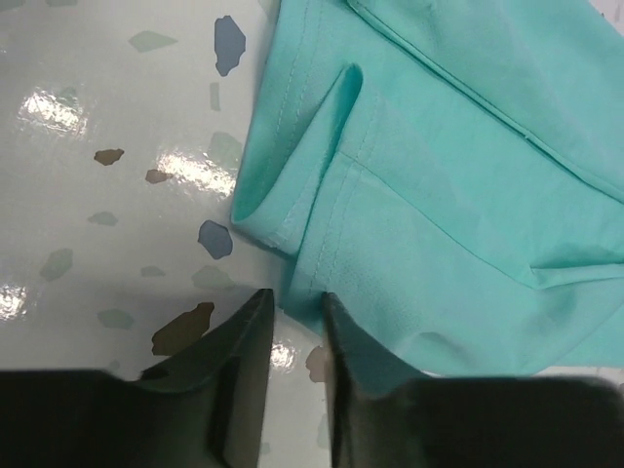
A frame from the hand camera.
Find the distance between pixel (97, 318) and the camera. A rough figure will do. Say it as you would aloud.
Thirteen centimetres.

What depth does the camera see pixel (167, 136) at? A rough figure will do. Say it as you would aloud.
Thirteen centimetres.

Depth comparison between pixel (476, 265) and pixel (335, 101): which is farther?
Pixel (476, 265).

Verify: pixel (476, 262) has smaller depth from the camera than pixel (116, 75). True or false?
False.

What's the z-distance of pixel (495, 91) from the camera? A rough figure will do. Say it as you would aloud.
Twenty-one centimetres.

